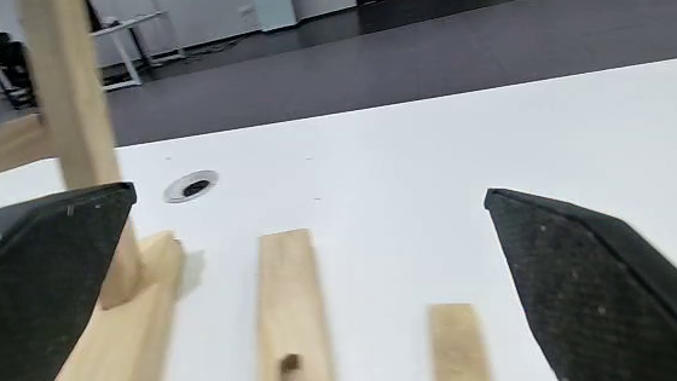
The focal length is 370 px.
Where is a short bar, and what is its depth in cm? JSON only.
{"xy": [468, 369], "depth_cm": 15.8}
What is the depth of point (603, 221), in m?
0.064
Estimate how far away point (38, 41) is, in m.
0.166
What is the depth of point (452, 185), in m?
0.278
